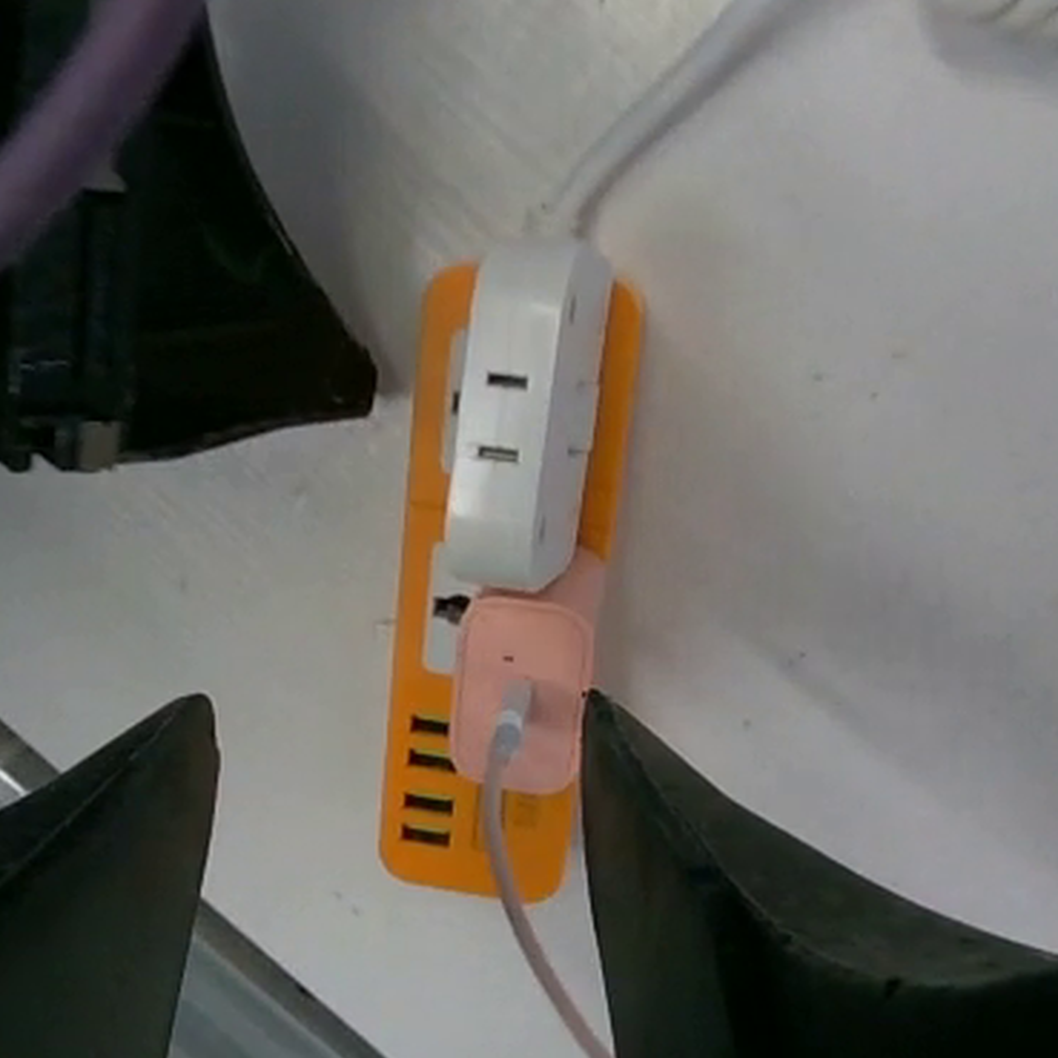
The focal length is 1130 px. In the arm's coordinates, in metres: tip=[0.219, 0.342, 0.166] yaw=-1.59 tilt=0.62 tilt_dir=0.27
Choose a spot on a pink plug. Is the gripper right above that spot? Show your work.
Pink plug: pixel (534, 637)
Going straight down, the gripper lands at: (477, 587)
Offset right in the image ≈ 0.009 m
Offset up in the image ≈ -0.014 m
Image right, in the arm's axes = (cos(yaw), sin(yaw)) = (cos(-1.59), sin(-1.59)) = (-0.019, -1.000)
Image up, in the arm's axes = (-sin(yaw), cos(yaw)) = (1.000, -0.019)
Move = offset right * image right + offset up * image up = 0.009 * (-0.019, -1.000) + (-0.014) * (1.000, -0.019) = (-0.014, -0.009) m
Goal = tip + move = (0.219, 0.342) + (-0.014, -0.009) = (0.205, 0.333) m
Distance to move = sqrt((-0.014)^2 + (-0.009)^2) = 0.017 m
Lined up (within 0.02 m)? 0.017 < 0.02, so yes
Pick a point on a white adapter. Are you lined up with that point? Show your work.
White adapter: pixel (540, 288)
Going straight down, the gripper lands at: (477, 587)
Offset right in the image ≈ 0.011 m
Offset up in the image ≈ 0.053 m
Image right, in the arm's axes = (cos(yaw), sin(yaw)) = (cos(-1.59), sin(-1.59)) = (-0.019, -1.000)
Image up, in the arm's axes = (-sin(yaw), cos(yaw)) = (1.000, -0.019)
Move = offset right * image right + offset up * image up = 0.011 * (-0.019, -1.000) + 0.053 * (1.000, -0.019) = (0.053, -0.012) m
Goal = tip + move = (0.219, 0.342) + (0.053, -0.012) = (0.272, 0.330) m
Distance to move = sqrt(0.053^2 + (-0.012)^2) = 0.054 m
Lined up (within 0.02 m)? 0.054 >= 0.02, so no
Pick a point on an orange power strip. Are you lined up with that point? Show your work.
Orange power strip: pixel (431, 844)
Going straight down, the gripper lands at: (477, 587)
Offset right in the image ≈ -0.021 m
Offset up in the image ≈ -0.087 m
Image right, in the arm's axes = (cos(yaw), sin(yaw)) = (cos(-1.59), sin(-1.59)) = (-0.019, -1.000)
Image up, in the arm's axes = (-sin(yaw), cos(yaw)) = (1.000, -0.019)
Move = offset right * image right + offset up * image up = -0.021 * (-0.019, -1.000) + (-0.087) * (1.000, -0.019) = (-0.087, 0.023) m
Goal = tip + move = (0.219, 0.342) + (-0.087, 0.023) = (0.132, 0.365) m
Distance to move = sqrt((-0.087)^2 + 0.023^2) = 0.090 m
Lined up (within 0.02 m)? 0.090 >= 0.02, so no
